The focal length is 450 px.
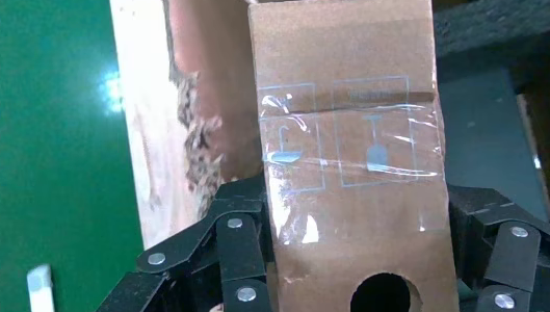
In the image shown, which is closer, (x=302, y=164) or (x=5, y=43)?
(x=302, y=164)

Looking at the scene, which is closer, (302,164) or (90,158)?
(302,164)

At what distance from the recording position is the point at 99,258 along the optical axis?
1.647ft

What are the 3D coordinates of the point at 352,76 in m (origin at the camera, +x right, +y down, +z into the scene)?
(0.024, -0.024, 0.136)

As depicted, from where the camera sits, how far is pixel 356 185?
0.447 feet

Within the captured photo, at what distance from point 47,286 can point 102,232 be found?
9.1 centimetres

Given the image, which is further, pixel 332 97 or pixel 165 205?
pixel 165 205

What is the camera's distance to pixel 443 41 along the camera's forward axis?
0.953 feet

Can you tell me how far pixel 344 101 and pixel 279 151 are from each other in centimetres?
2.5

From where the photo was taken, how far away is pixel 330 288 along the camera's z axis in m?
0.14

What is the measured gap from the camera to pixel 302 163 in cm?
13.8

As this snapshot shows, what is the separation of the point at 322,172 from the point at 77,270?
453mm

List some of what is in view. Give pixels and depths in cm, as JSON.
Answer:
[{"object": "box", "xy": [347, 111], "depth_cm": 13.6}]

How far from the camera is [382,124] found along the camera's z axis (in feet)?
0.45

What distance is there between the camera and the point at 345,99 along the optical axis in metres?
0.14

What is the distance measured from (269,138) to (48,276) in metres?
0.47

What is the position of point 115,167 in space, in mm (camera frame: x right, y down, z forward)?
(-171, 13, 503)

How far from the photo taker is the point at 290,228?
0.452 ft
